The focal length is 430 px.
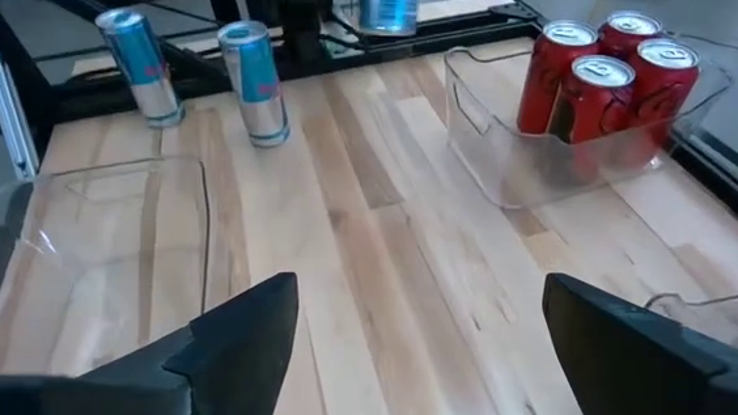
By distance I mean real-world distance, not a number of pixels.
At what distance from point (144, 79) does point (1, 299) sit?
27.8cm

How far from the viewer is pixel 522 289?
37.8 centimetres

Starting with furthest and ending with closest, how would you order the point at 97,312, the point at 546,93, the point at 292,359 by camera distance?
the point at 546,93, the point at 97,312, the point at 292,359

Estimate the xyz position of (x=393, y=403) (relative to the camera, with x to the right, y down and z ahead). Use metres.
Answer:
(0.018, 0.149, 0.317)

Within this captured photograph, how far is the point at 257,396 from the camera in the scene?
0.262 feet

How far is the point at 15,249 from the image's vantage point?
442 millimetres

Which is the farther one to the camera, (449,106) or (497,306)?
(449,106)

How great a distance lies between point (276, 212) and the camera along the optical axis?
0.459m

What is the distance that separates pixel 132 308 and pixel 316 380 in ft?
0.610

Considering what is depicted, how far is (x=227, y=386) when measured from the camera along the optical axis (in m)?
0.068

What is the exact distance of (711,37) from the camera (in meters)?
2.432

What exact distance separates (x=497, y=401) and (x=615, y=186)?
283 mm

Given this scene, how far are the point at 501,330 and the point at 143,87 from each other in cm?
49.4

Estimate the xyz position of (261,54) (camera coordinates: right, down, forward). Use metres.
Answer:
(-0.113, -0.160, 0.455)

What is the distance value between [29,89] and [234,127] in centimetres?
26.0

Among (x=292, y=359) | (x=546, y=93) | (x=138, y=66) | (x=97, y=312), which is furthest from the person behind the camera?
(x=138, y=66)

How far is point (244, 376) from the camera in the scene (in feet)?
0.242

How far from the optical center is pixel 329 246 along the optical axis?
16.70 inches

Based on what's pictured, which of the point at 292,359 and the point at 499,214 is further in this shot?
the point at 499,214

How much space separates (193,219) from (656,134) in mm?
483

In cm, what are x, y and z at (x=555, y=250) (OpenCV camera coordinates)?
(18.1, 4.2, 40.6)

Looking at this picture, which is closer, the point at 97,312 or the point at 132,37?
the point at 97,312

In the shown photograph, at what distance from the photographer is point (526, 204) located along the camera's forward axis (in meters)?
0.448
